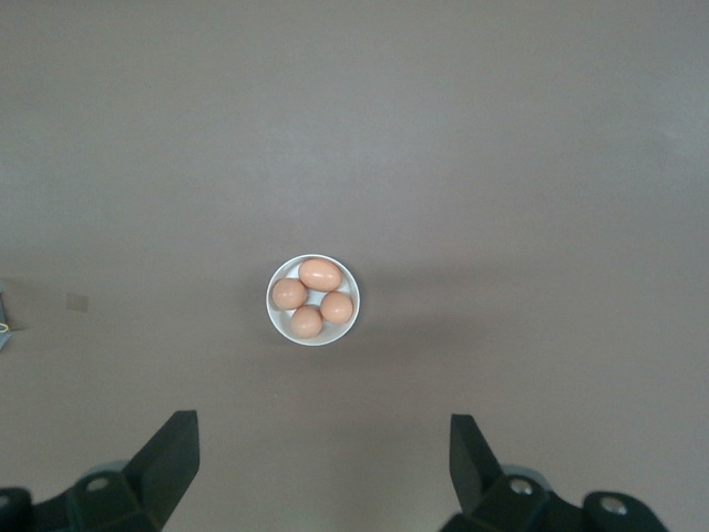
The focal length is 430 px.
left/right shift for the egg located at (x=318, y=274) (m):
left by 0.03
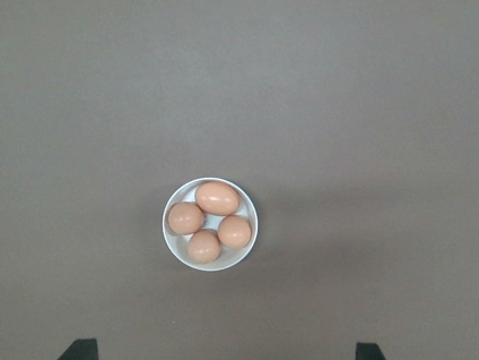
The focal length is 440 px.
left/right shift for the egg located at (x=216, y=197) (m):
left by 0.04
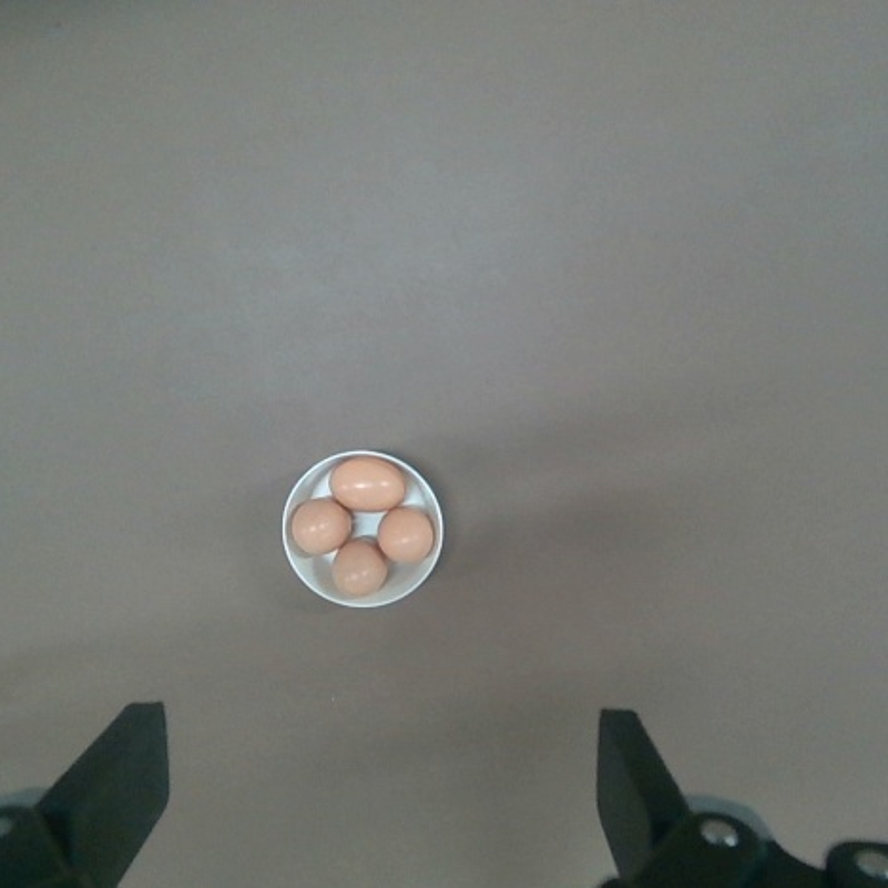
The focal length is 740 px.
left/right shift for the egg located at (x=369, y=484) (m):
left by 0.04
